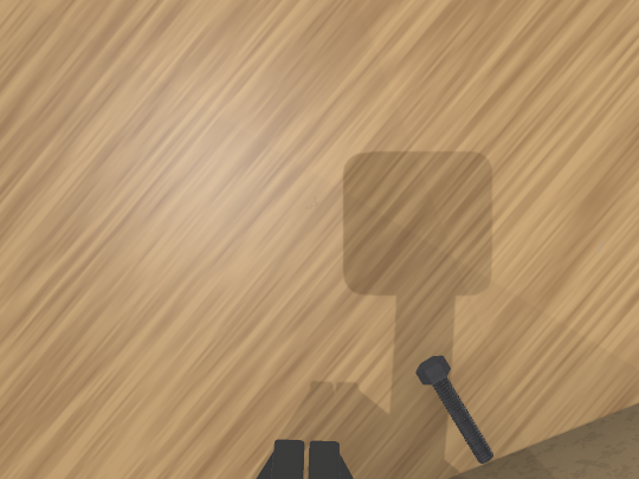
Is the camera more than 35 cm away from pixel (x=503, y=82)?
[a] Yes
[b] No

[b]

What's the distance from my viewpoint to pixel (x=85, y=60)?
[a] 19.0 cm
[b] 40.9 cm

[a]

For this image, determine the depth of the bolt located at (x=453, y=405).
[a] 19.4 cm
[b] 5.2 cm
[c] 10.0 cm

[a]

I'd like the distance from the camera to pixel (x=272, y=138).
[a] 11.9 cm
[b] 19.3 cm

[b]

